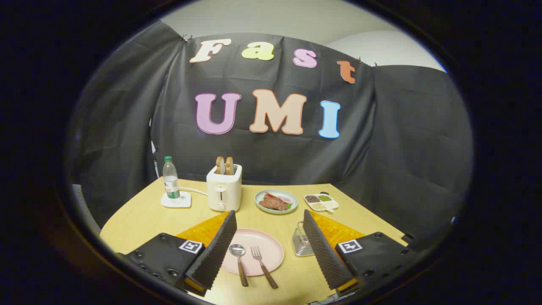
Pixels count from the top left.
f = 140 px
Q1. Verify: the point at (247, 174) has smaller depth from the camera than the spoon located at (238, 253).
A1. nope

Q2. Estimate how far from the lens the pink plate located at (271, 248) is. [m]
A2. About 0.318 metres from the camera.

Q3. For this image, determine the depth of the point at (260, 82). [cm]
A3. The point at (260, 82) sits about 75.5 centimetres away.

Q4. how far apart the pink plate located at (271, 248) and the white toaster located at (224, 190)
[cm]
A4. Roughly 26.7 centimetres in a straight line.

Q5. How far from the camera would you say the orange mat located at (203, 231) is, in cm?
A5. About 8.6 centimetres.

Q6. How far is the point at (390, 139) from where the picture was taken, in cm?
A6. Maybe 75.9 centimetres.

